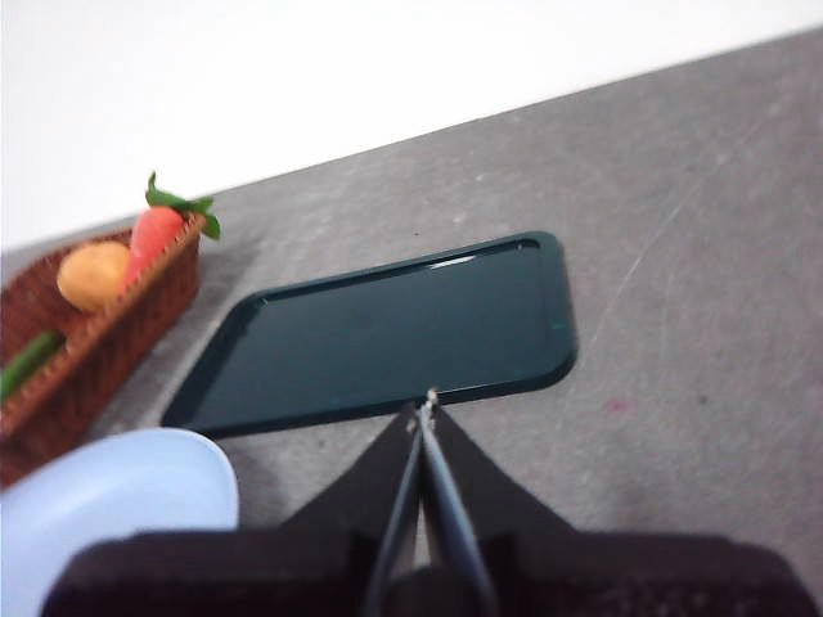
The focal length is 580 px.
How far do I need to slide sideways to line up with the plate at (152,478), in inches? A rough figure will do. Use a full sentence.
Measured left/right from the fingertips, the plate at (152,478) sits 6 in left.
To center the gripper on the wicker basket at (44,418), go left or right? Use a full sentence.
In this image, the wicker basket at (44,418) sits on the gripper's left.
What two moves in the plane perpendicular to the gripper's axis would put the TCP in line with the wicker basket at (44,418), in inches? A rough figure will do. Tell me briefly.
It's 9 in left and 5 in down.
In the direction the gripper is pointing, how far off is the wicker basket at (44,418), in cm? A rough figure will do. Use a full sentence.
Ignoring sideways offset, the wicker basket at (44,418) is ahead of the fingertips along the approach axis by 20 cm.
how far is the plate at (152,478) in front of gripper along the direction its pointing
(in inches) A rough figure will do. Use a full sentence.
Counting only the direction the gripper points, the plate at (152,478) is ahead of the jaw tips by 7 in.
